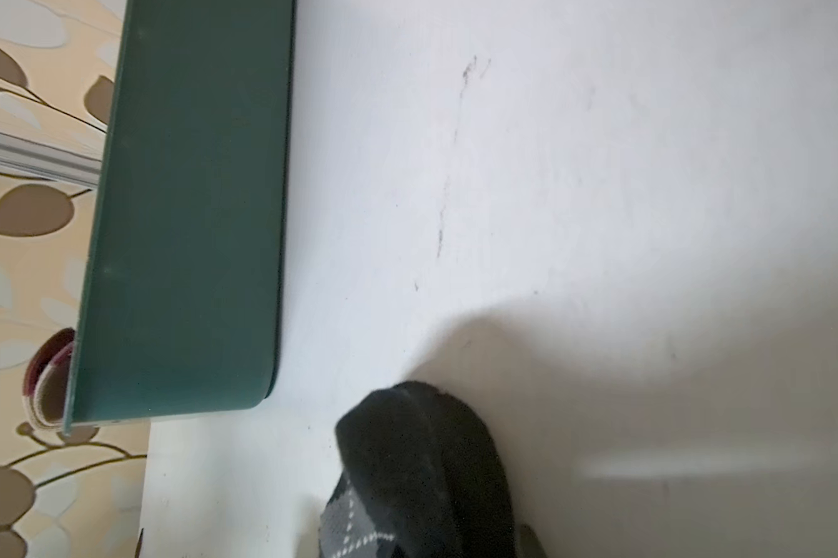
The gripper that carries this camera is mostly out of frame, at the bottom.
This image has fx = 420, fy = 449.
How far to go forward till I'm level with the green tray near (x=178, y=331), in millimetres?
113
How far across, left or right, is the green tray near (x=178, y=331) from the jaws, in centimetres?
13.4 left
